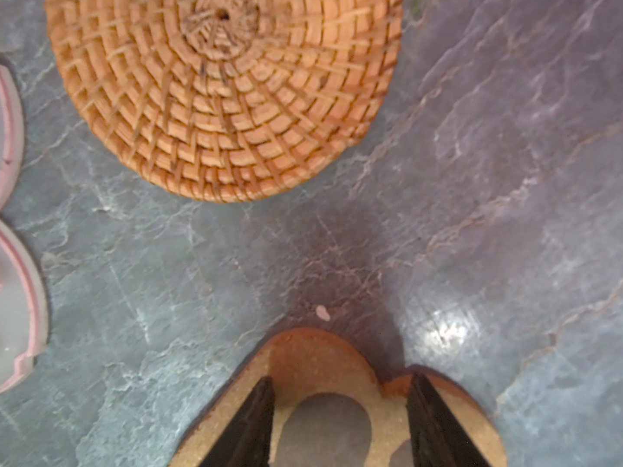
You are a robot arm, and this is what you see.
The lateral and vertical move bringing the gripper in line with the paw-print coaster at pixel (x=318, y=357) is 0.5 centimetres to the left and 0.9 centimetres up.
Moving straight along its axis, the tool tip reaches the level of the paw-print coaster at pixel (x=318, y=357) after 0.6 centimetres.
